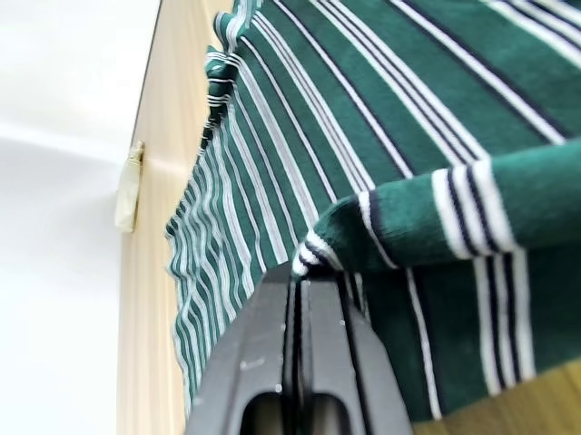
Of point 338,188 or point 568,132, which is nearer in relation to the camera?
point 568,132

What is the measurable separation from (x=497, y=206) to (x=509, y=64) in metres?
0.051

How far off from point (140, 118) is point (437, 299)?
850 mm

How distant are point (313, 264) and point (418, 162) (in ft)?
0.160

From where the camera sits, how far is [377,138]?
91 millimetres

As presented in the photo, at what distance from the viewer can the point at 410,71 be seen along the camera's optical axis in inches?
3.27

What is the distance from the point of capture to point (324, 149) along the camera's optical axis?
0.369 ft

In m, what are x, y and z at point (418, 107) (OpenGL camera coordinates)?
(0.037, 0.039, -0.083)

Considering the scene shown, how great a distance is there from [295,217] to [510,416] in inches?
3.84

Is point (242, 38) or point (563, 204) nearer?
point (563, 204)

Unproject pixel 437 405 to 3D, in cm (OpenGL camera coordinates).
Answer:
(3.7, -4.4, -7.2)

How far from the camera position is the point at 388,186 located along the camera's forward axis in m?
0.069

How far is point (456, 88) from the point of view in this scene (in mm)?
75

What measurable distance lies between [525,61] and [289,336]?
98 mm

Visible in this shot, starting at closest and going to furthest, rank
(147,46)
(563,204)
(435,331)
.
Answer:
(563,204), (435,331), (147,46)

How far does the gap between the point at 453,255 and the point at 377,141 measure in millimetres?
46

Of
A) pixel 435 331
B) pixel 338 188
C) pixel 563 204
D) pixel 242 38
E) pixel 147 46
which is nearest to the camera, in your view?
pixel 563 204

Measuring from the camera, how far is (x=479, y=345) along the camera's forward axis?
6.4 centimetres

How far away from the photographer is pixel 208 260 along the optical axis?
0.679ft

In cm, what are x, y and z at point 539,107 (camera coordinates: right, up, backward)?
(6.4, 3.3, -7.1)

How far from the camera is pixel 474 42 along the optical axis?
7.5 cm

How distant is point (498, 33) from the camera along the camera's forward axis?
78 mm
